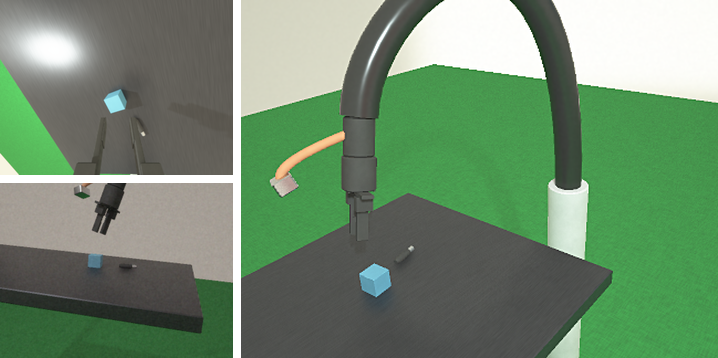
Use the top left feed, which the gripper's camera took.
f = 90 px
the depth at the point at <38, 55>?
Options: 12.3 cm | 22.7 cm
22.7 cm
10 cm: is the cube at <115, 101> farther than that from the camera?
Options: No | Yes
Yes
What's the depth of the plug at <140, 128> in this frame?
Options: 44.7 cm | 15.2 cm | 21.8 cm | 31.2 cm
21.8 cm
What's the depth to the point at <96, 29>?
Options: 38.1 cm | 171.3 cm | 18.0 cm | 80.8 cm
18.0 cm
